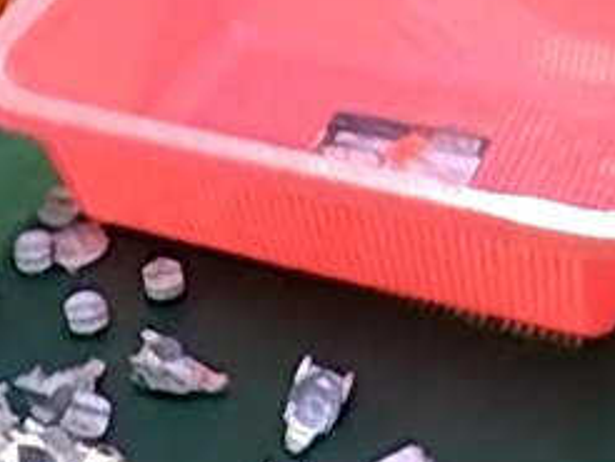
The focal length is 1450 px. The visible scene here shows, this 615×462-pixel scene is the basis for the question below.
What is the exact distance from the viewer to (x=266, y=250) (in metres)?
0.519

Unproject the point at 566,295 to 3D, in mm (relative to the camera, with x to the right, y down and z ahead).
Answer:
(85, 21, 474)

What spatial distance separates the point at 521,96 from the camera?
60.1 centimetres

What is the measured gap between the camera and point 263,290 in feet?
1.745

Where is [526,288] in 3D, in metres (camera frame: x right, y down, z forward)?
(0.072, 0.019, 0.478)

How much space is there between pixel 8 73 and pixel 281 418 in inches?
6.31

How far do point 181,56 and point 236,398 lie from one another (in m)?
0.161

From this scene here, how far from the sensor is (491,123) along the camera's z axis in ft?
1.942

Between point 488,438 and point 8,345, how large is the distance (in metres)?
0.172

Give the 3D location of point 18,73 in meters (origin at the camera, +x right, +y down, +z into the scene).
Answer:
(-0.103, -0.056, 0.528)

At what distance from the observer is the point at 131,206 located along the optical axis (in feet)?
1.762

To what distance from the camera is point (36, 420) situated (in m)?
0.478

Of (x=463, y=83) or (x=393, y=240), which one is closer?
(x=393, y=240)

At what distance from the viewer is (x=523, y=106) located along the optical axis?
0.598 meters

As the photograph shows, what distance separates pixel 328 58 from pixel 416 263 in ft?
0.509

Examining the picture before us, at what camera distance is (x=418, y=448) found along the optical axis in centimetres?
45.0

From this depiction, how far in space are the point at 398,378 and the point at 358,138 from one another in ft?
0.399

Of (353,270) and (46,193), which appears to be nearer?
(353,270)

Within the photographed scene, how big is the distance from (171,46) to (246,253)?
10.7 centimetres

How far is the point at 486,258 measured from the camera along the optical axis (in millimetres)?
467
